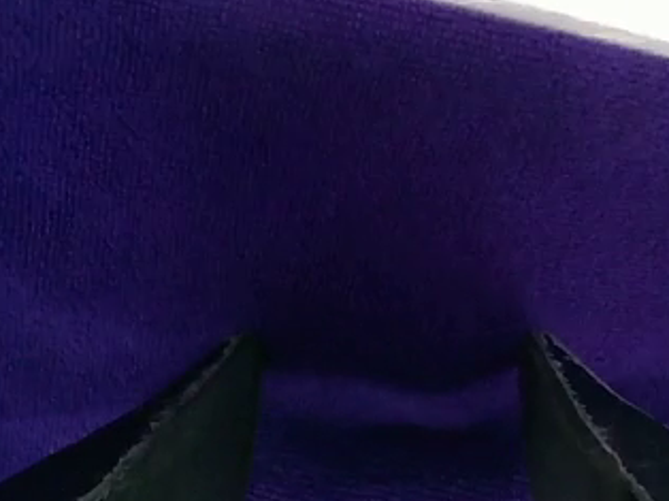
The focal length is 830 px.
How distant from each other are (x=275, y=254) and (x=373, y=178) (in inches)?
0.89

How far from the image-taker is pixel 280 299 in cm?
15.2

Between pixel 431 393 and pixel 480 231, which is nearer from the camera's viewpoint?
pixel 480 231

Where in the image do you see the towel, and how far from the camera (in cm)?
(425, 182), 13.9 cm

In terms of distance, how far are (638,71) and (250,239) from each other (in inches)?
2.78

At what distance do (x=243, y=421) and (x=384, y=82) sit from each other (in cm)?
5.7

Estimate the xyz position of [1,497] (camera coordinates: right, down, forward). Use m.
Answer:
(-0.032, 0.024, 0.086)

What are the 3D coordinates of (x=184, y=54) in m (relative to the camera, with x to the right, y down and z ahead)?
(-0.022, -0.029, 0.126)

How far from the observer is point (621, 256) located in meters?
0.146

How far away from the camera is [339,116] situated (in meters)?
0.132

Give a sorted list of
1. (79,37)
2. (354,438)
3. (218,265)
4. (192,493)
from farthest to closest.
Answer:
(354,438) → (218,265) → (79,37) → (192,493)

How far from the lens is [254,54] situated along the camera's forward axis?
126mm

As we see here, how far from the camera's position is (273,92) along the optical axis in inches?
5.12

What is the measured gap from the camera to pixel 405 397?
0.543 ft

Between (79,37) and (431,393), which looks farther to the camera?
(431,393)

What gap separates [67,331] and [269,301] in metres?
0.036

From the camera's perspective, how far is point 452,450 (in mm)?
170

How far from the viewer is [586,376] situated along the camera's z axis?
0.382ft
